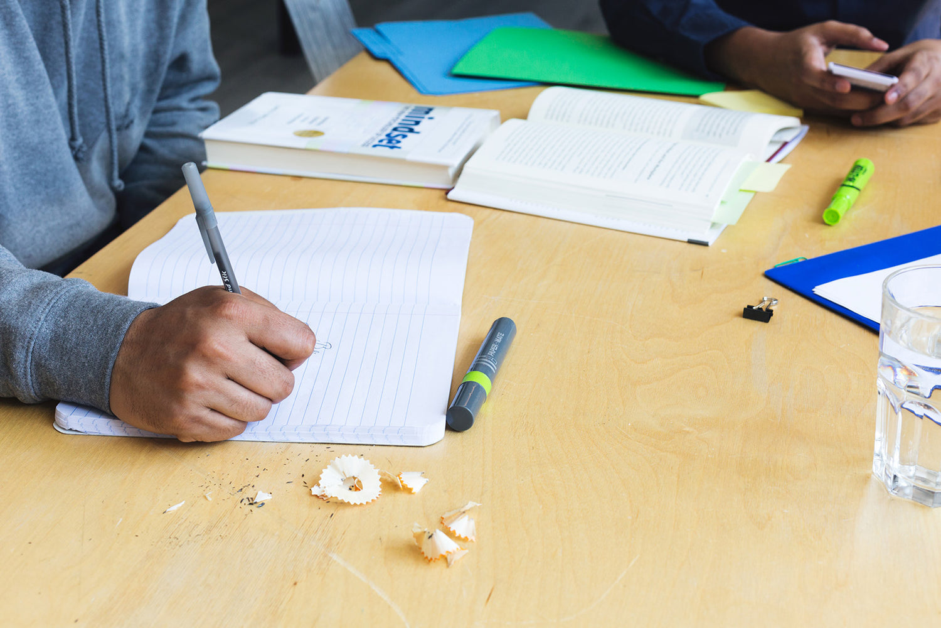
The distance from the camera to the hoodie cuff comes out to 65 centimetres.
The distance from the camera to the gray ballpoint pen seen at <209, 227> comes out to 65 centimetres.
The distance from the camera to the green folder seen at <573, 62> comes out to 118 centimetres.
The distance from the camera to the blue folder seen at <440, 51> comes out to 124 centimetres.
